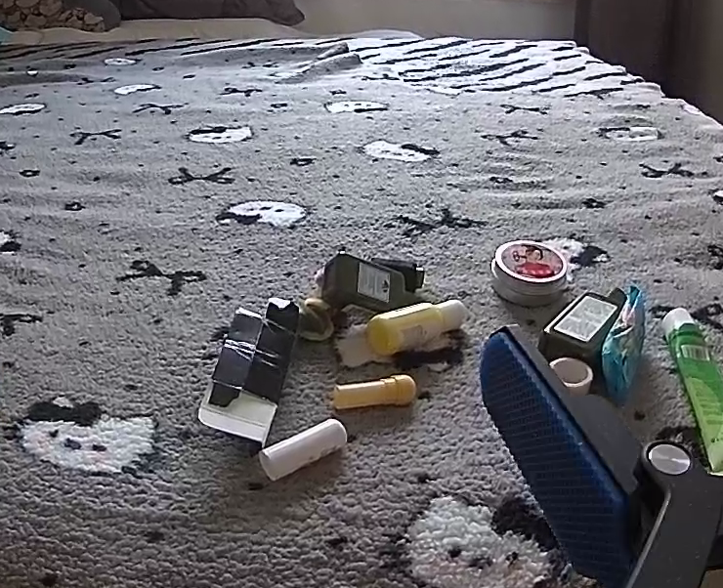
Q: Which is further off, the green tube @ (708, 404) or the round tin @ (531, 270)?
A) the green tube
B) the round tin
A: B)
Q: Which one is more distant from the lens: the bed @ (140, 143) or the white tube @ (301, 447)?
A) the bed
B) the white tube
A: A)
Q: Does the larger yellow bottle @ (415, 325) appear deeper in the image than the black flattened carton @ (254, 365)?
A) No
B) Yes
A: B)
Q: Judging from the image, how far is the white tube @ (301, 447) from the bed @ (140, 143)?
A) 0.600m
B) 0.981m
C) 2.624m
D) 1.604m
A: A)
